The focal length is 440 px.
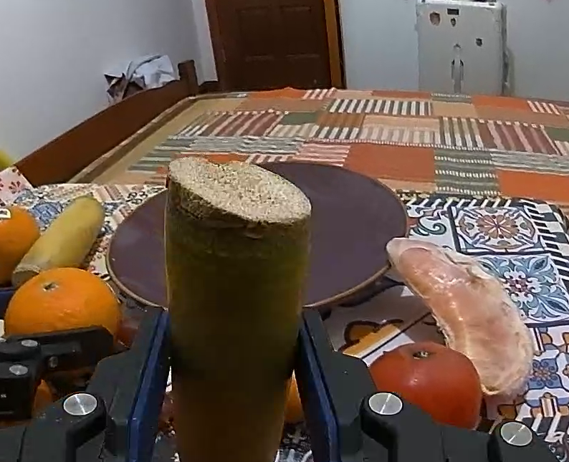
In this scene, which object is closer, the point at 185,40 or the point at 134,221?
the point at 134,221

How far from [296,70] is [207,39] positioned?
65.8 cm

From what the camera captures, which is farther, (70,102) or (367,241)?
(70,102)

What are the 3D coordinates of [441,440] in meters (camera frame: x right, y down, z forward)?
(0.029, 0.037, 0.070)

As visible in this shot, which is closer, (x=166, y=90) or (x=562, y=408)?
(x=562, y=408)

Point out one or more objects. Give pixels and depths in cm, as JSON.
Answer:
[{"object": "plate", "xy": [347, 232], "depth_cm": 28.8}]

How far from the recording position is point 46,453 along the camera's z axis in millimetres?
60

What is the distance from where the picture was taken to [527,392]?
0.583ft

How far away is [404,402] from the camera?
3.17 inches

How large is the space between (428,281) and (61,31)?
74.77 inches

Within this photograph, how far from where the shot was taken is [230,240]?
85 mm

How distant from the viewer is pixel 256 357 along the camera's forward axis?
9.9 cm

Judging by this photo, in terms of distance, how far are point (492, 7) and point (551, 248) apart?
1570mm

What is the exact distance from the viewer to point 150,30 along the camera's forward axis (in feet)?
7.331

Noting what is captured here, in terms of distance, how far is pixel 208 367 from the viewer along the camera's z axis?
0.100 metres

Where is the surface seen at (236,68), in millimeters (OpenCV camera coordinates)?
(-313, -1107, 2871)

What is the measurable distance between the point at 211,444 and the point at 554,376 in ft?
0.557

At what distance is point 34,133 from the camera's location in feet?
4.924
